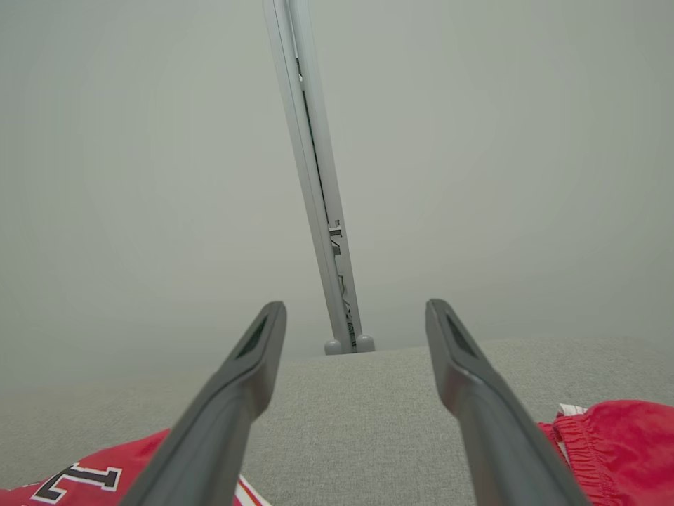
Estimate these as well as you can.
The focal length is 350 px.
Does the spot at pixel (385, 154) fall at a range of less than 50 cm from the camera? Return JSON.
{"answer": false}
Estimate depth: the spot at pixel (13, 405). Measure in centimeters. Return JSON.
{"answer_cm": 49.0}
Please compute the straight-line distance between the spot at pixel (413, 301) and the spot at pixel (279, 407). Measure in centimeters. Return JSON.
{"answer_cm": 42.2}
